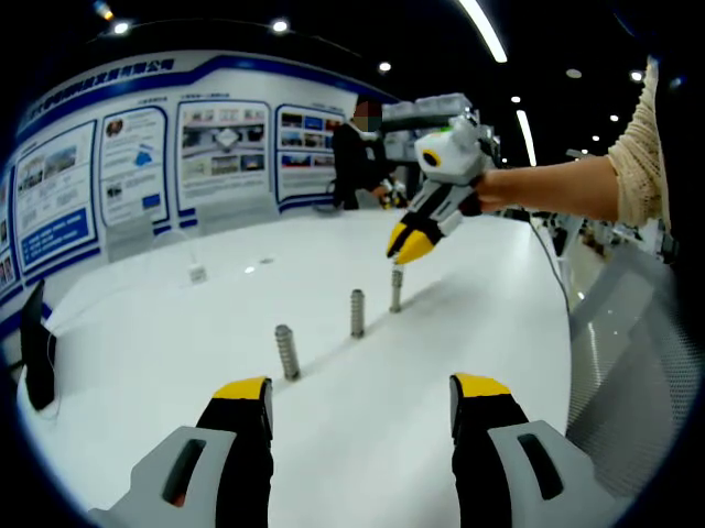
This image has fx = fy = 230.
How far into the scene is the surface at column 288, row 224, counting from the camera? 991 mm
How far does the surface at column 239, row 144 sit from the surface at column 288, row 224? 1457 mm
camera distance: the surface at column 423, row 343 less than the surface at column 325, row 314? Yes or no? Yes
Measure how much further back the surface at column 288, row 142 is relative to the surface at column 239, row 144. 343 mm
So how far away from us is the surface at column 408, row 283 in this picture? 406 mm
Taking 1000 mm as the threshold, is the surface at column 313, row 75 beyond it from the camera? Yes or no? Yes
how far between the surface at column 423, row 343 and the surface at column 288, row 142 2448 mm
